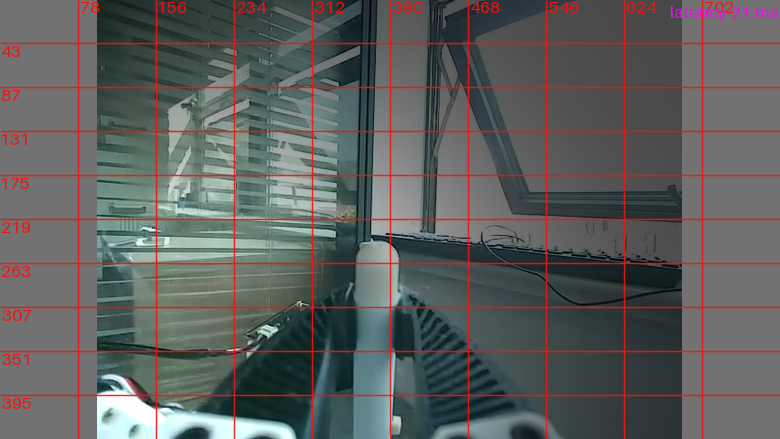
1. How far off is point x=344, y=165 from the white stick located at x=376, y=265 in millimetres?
Approximately 730 mm
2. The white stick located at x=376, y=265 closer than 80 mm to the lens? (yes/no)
No
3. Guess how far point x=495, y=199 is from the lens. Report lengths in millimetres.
Approximately 1118 mm
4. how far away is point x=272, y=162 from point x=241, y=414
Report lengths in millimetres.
Approximately 715 mm
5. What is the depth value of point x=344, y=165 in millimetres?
Approximately 835 mm
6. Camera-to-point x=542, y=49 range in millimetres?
Approximately 878 mm
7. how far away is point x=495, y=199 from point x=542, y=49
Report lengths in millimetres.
Approximately 391 mm
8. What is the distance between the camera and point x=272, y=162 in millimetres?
Approximately 750 mm
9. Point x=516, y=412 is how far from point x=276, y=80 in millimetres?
Approximately 778 mm
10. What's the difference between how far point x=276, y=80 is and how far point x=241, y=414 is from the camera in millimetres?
Approximately 679 mm
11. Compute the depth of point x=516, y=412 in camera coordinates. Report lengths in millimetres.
Approximately 81 mm
